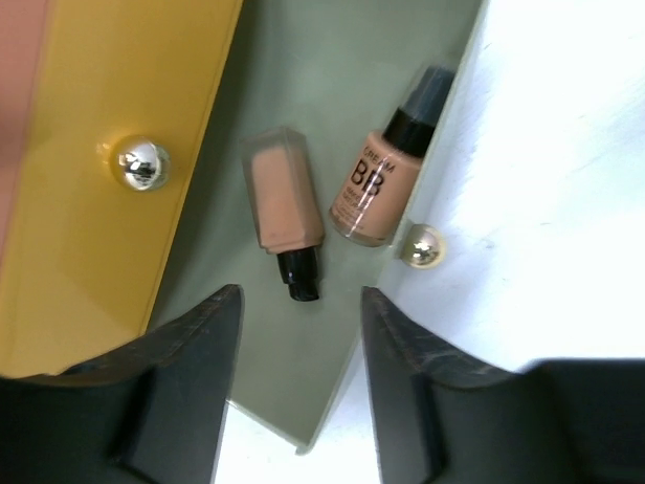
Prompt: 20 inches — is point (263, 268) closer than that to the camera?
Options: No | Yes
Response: Yes

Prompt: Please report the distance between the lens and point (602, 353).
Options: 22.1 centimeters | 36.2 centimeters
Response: 22.1 centimeters

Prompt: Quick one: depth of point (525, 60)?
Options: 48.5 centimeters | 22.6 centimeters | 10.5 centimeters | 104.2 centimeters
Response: 22.6 centimeters

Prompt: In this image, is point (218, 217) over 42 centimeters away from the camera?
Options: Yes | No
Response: No

